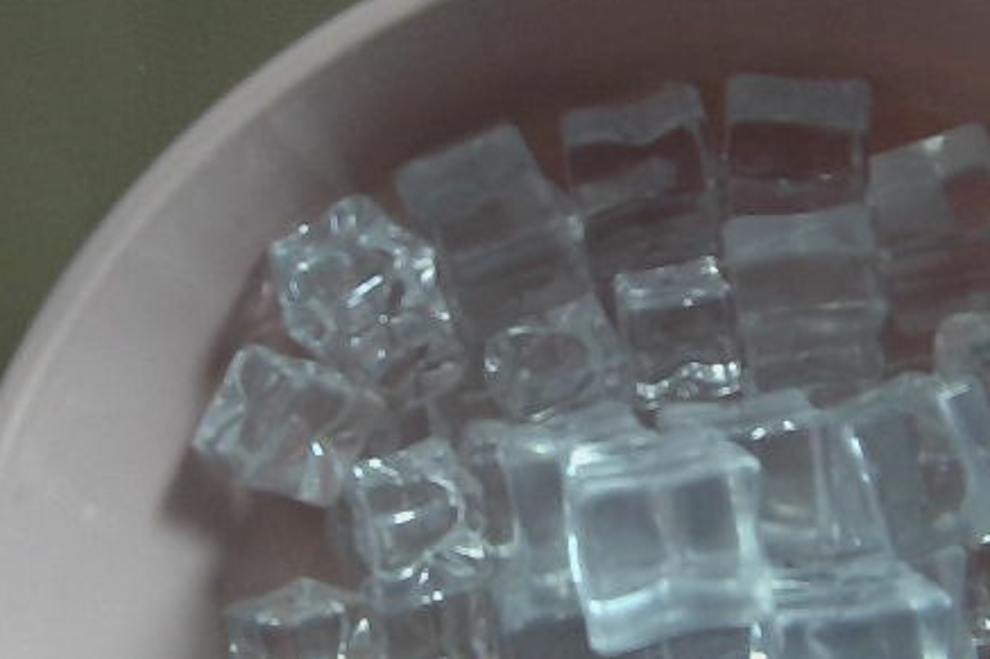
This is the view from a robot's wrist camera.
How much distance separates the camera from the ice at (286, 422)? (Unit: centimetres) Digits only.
15.8
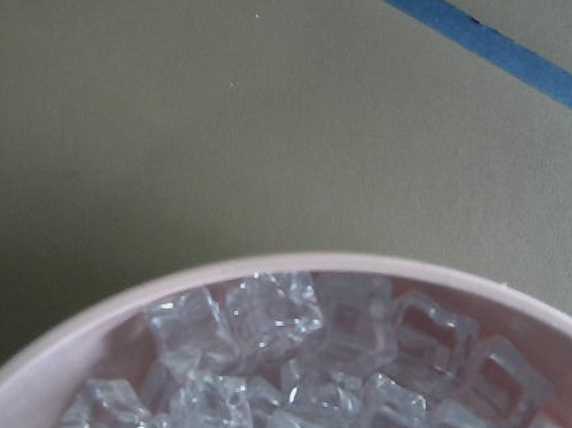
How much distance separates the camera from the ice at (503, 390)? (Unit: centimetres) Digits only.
17.7
